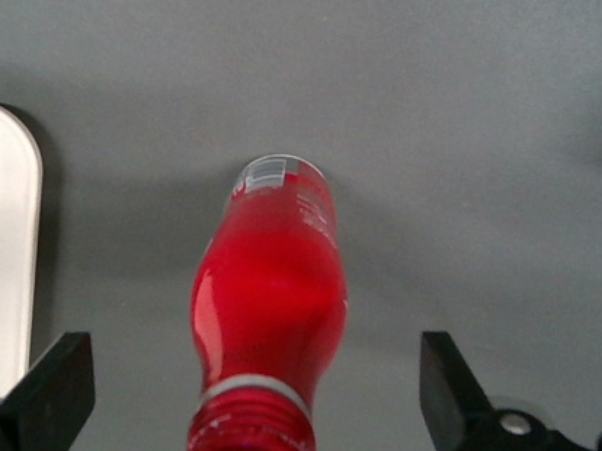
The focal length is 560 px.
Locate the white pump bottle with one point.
white pump bottle not visible
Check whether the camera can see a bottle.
yes
